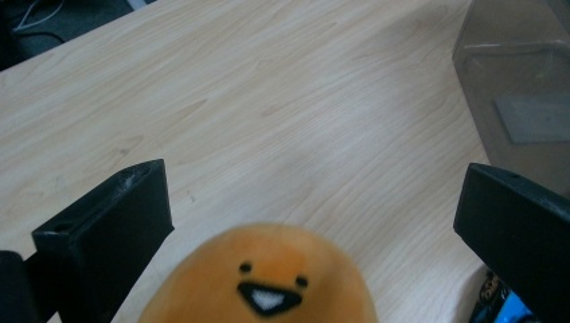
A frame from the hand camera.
### I want to know how far the surface at <557, 31> is from the surface at <428, 109>. A rough figure will do.
~18 cm

### the surface at <316, 307> further than 16 cm from cam
Yes or no?
no

### Estimate the distance from the camera to the surface at <557, 31>. A rough figure will do.
31 cm, roughly.

### How far into the scene is the surface at <428, 109>, counting from the camera? A rough figure will do.
Its depth is about 27 cm.

### Estimate how far the surface at <344, 45> lies from the surface at <308, 287> in the physical scene. A rough figure will do.
About 27 cm apart.

### What's the distance to the surface at <195, 197> from the camera position? A rough figure will do.
Somewhere near 25 cm.

### Determine whether the surface at <308, 287> is positioned farther from the camera than the surface at <309, 226>. Yes or no?
no

